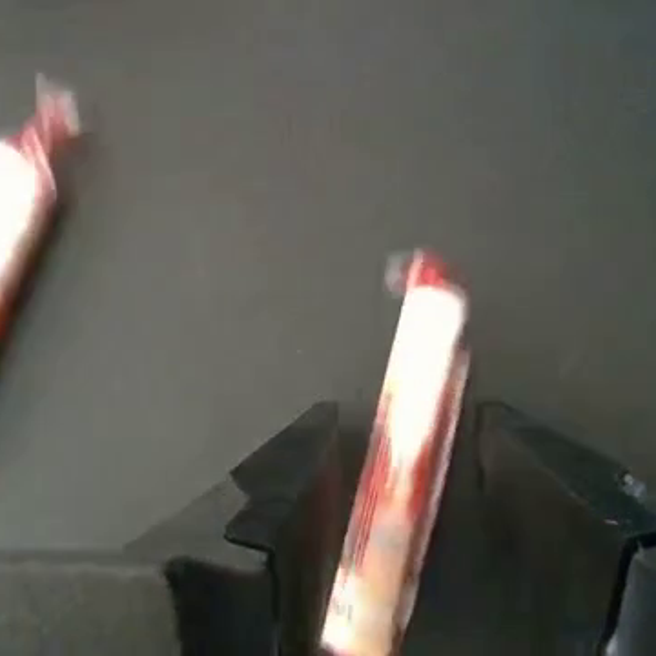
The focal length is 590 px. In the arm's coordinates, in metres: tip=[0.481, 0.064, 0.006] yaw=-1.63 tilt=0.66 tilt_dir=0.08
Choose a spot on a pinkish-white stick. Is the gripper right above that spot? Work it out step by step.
Pinkish-white stick: at (396, 452)
Going straight down, the gripper lands at: (414, 436)
Error right in the picture ≈ -0.004 m
Error up in the picture ≈ -0.003 m
Picture right, in the arm's axes = (cos(yaw), sin(yaw)) = (cos(-1.63), sin(-1.63)) = (-0.059, -0.998)
Picture up, in the arm's axes = (-sin(yaw), cos(yaw)) = (0.998, -0.059)
Move = error right × picture right + error up × picture up = -0.004 × (-0.059, -0.998) + (-0.003) × (0.998, -0.059) = (-0.003, 0.004) m
Target = tip + move = (0.481, 0.064) + (-0.003, 0.004) = (0.478, 0.068) m
Length of the move = √((-0.003)² + 0.004²) = 0.005 m
Lined up (within 0.02 m)? 0.005 < 0.02, so yes
